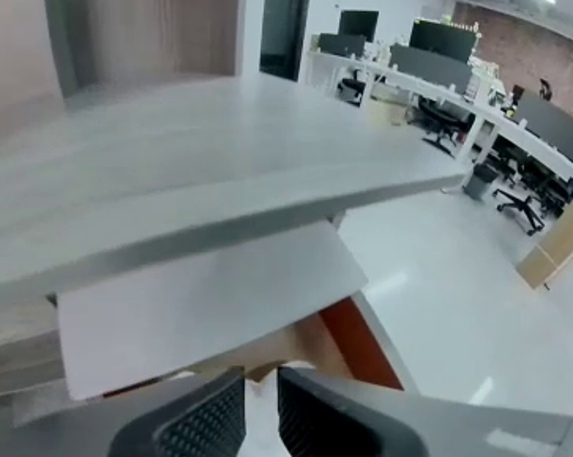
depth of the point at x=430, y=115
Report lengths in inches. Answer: ~89.6 in.
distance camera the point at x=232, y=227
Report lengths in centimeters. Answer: ~7.5 cm.
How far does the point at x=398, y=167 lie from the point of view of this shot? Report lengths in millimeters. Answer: ~126 mm.
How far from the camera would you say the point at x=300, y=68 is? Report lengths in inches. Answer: ~119.1 in.
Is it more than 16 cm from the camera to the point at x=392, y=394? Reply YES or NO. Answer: NO.
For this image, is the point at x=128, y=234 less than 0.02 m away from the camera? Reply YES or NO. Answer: NO.
